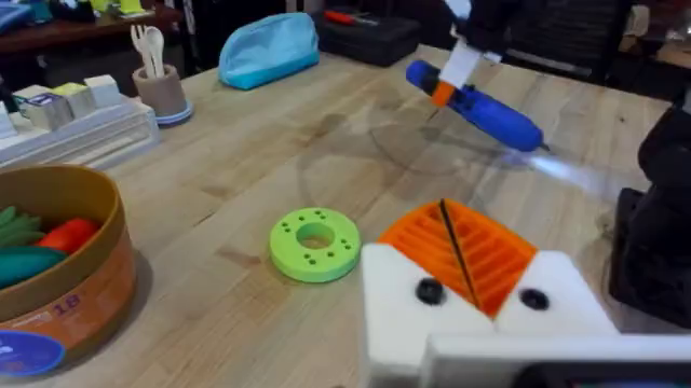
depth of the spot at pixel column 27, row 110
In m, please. Approximately 0.438 m
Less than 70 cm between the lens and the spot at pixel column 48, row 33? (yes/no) No
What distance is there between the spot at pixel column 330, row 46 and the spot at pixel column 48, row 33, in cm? Approximately 92.0 cm
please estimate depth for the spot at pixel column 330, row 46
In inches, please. Approximately 33.0 in
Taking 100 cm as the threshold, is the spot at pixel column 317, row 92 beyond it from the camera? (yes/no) No
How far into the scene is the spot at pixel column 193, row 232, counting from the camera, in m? Approximately 0.404 m
